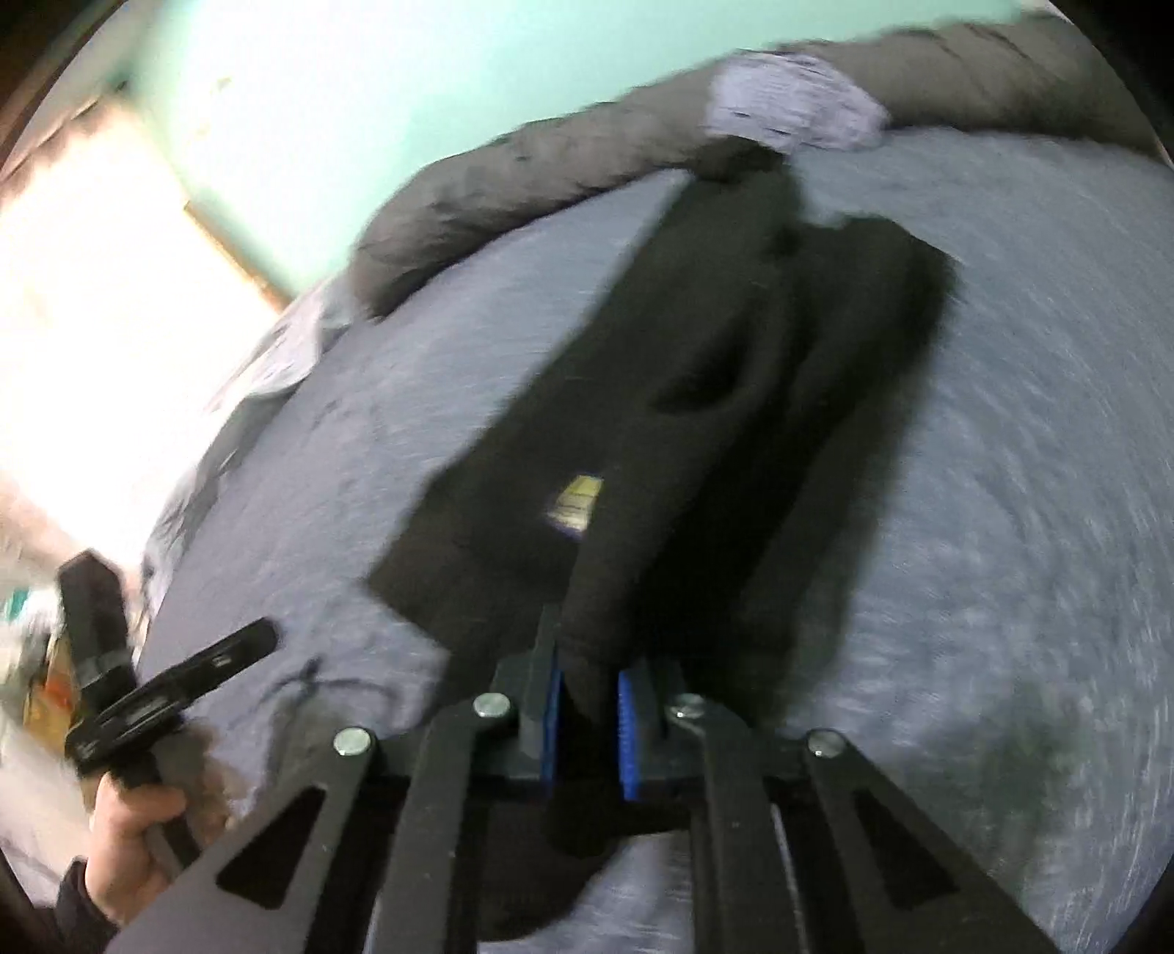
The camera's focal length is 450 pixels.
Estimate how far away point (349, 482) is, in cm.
41.9
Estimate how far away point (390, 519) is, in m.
0.34
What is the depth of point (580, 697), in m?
0.10
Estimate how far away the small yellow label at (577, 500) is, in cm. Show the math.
Actual span ~ 2.4 cm
Opposite edges: (562, 529), (590, 476)
Span in pixels = sqrt((590 - 562)**2 + (529 - 476)**2) = 60 px
Distance = focal length * actual span / span in pixels = 450 * 2.4 / 60 = 18.0 cm
